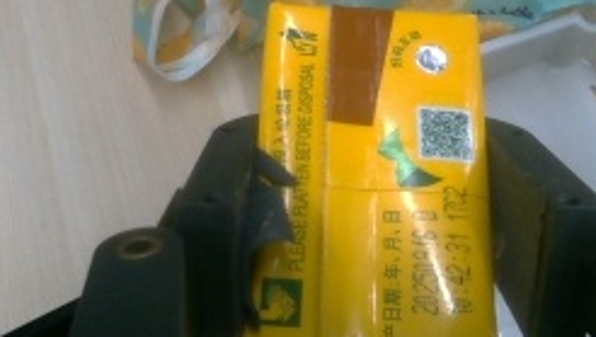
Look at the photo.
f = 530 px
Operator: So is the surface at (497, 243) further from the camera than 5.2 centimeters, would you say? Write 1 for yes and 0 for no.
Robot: 1
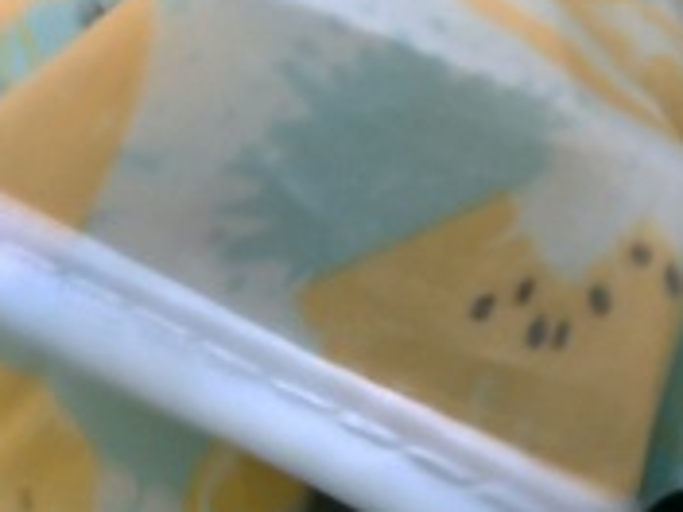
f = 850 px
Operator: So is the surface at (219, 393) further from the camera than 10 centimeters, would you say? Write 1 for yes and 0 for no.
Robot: 0
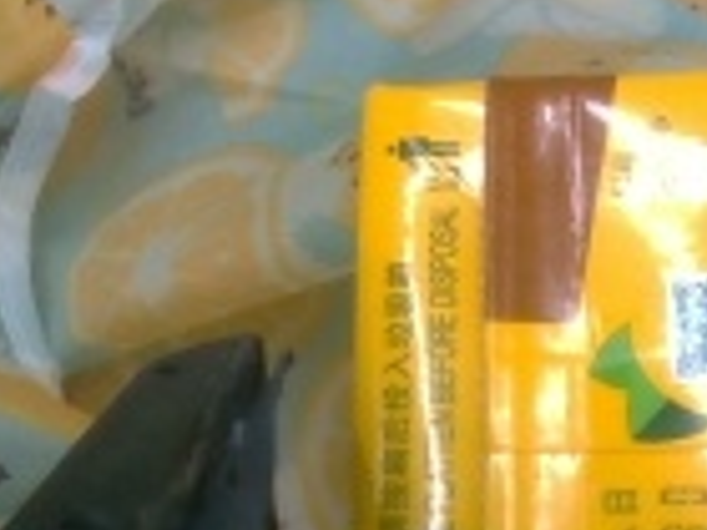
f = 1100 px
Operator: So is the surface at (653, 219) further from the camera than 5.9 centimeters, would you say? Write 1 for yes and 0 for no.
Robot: 1
